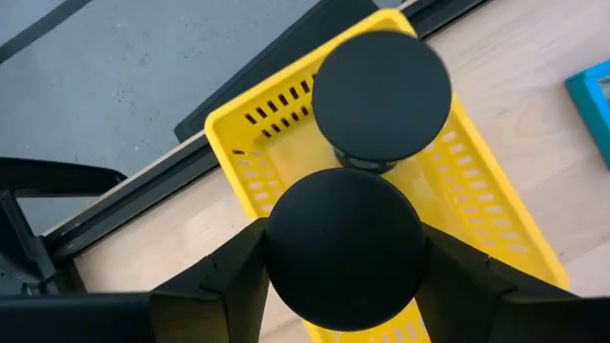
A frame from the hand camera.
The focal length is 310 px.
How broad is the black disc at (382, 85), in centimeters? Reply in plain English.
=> Best guess: 4.3 cm.
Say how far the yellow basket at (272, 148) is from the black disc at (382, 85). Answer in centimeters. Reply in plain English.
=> It's about 11.4 cm.
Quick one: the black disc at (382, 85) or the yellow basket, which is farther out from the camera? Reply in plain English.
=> The yellow basket is further away.
